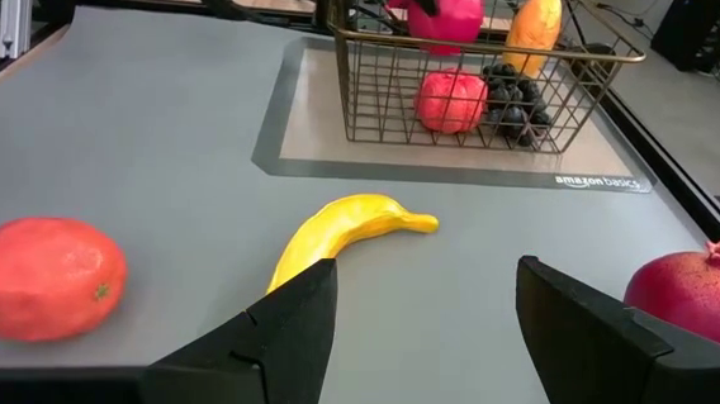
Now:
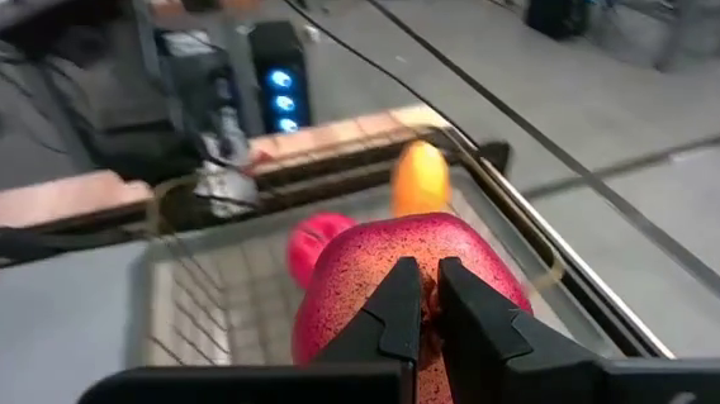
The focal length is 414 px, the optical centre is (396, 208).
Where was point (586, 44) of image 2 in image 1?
[711, 79]
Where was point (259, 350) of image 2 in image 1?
[375, 106]
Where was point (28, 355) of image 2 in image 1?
[216, 66]
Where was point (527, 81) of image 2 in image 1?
[636, 98]
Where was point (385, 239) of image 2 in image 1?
moved
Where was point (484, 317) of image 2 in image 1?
on the gripper
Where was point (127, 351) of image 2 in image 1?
[281, 82]
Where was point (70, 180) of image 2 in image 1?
out of view
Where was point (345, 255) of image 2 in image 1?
moved
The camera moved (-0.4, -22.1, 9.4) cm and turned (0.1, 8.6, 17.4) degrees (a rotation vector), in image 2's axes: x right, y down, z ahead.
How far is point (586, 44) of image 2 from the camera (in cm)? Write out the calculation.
Match in image 1: (711, 79)
Lens distortion: small
With the camera's turn undone = (711, 79) rotated by (-0.1, -8.6, -17.4) degrees = (577, 19)
Parallax in y = 19 - 44 = -25 px
Pixels from centre = 19 - 208 = -189 px
Depth = (focal length * move down - pixels from centre * move ahead) / parallax = (414 * (-22.1) - (-189) * 9.4) / (-25) = (-9149.4 - (-1776.6)) / (-25) = -7372.8 / (-25) = 294.9 cm
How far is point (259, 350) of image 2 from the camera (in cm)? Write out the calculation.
Match in image 1: (375, 106)
Lens distortion: small
With the camera's turn undone = (375, 106) rotated by (-0.1, -8.6, -17.4) degrees = (282, 125)
Parallax in y = 125 - 350 = -225 px
Pixels from centre = 125 - 208 = -83 px
Depth = (focal length * move down - pixels from centre * move ahead) / parallax = (414 * (-22.1) - (-83) * 9.4) / (-225) = (-9149.4 - (-780.2)) / (-225) = -8369.2 / (-225) = 37.2 cm
